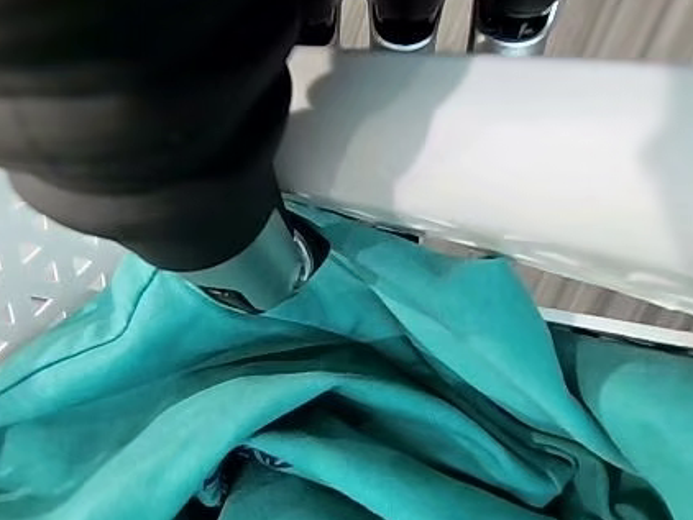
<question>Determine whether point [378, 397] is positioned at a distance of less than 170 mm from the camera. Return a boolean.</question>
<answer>True</answer>
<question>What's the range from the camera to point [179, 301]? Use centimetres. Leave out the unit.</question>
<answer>11.2</answer>
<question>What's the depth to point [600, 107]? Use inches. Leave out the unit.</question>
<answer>3.1</answer>
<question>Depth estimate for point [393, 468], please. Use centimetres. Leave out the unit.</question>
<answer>10.9</answer>
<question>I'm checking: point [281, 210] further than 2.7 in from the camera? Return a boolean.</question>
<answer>True</answer>
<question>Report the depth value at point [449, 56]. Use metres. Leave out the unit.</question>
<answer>0.092</answer>
